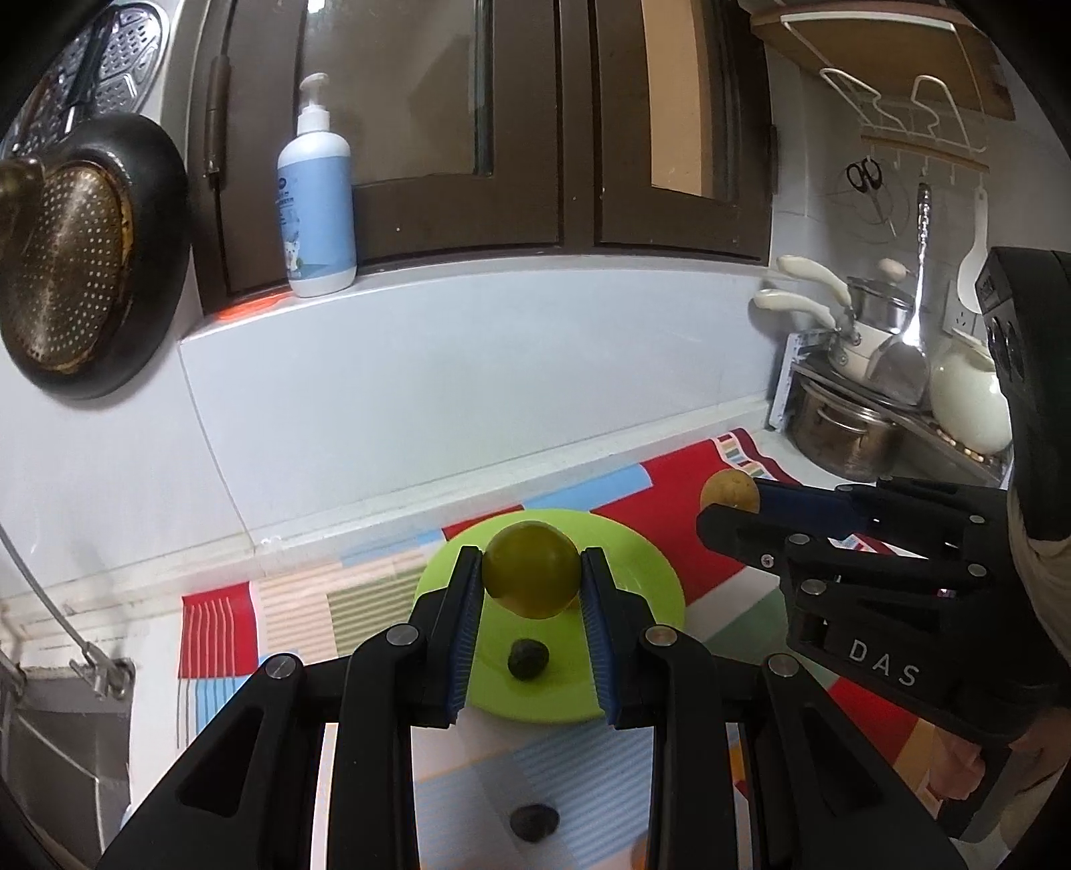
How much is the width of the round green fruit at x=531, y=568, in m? 0.03
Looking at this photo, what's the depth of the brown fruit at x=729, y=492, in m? 0.15
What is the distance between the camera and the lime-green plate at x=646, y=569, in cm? 34
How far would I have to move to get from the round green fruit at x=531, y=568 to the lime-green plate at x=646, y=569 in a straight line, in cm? 26
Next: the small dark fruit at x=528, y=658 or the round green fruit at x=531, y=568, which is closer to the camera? round green fruit
